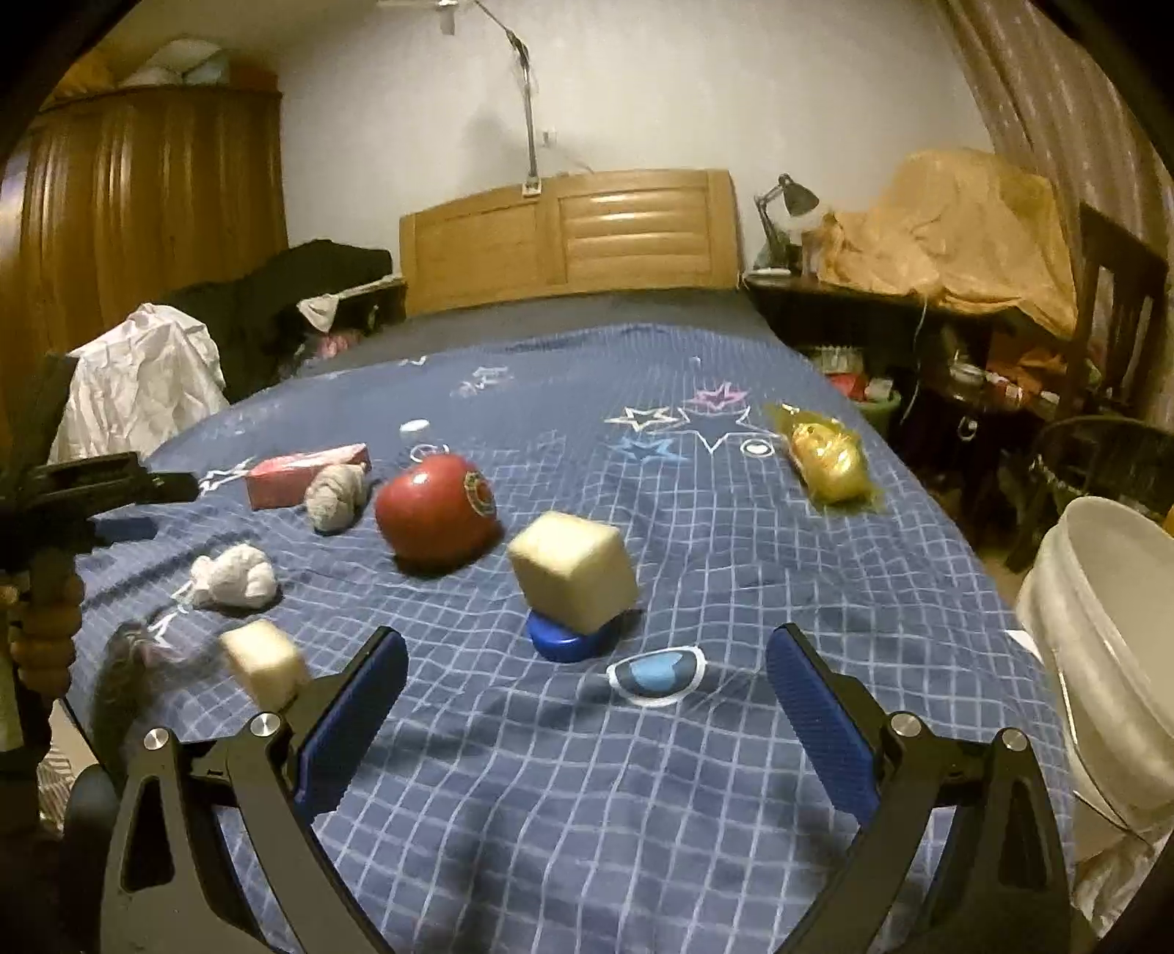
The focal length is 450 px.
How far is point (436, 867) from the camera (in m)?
0.107
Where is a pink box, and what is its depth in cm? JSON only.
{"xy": [305, 472], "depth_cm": 36.2}
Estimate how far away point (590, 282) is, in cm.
172.3
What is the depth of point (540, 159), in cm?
153.7
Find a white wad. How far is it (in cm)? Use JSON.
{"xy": [235, 577], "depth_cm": 23.3}
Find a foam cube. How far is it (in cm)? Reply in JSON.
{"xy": [573, 573], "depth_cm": 18.0}
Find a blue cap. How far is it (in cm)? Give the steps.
Location: (569, 643)
Edge pixels: (527, 633), (600, 646)
Apparent span = sqrt((600 - 527)**2 + (646 - 633)**2) = 74 px
True span ~ 3.4 cm
Distance from the camera = focal length * true span / apparent span = 450 * 3.4 / 74 = 20.7 cm
